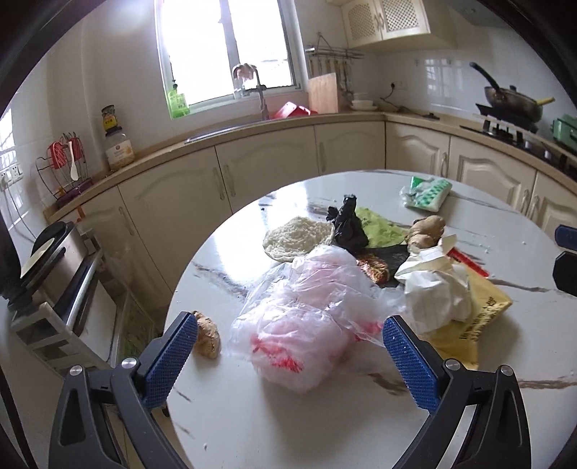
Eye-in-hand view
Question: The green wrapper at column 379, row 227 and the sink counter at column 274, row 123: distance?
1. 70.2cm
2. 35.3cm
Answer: 1

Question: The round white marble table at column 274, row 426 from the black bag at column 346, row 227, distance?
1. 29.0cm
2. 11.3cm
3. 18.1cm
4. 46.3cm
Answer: 3

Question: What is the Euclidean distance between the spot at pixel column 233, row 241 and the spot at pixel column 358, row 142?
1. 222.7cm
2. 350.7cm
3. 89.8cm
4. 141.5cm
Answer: 3

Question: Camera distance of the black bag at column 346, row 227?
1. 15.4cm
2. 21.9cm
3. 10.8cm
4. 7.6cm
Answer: 2

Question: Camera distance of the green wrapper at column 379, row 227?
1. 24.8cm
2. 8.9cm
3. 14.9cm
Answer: 1

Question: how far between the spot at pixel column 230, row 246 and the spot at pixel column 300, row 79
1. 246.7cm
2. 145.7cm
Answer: 2

